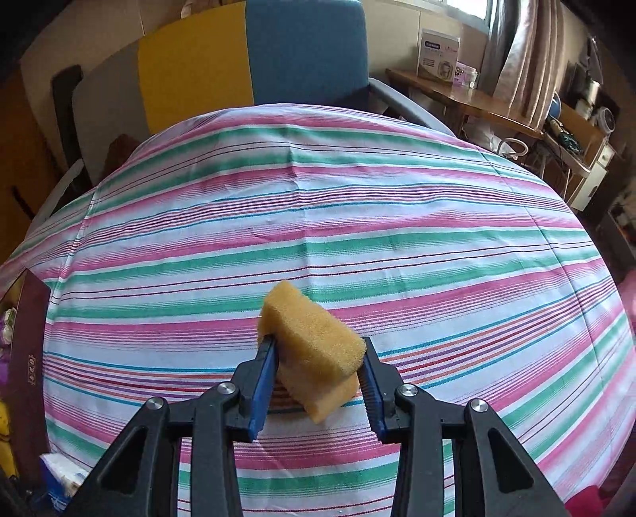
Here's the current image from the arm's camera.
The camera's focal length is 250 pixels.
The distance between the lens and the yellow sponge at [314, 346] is 10.3 centimeters.
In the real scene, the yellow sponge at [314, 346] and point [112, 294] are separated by 22.1 centimeters, point to point.
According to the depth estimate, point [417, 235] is 21.7 centimeters from the camera.
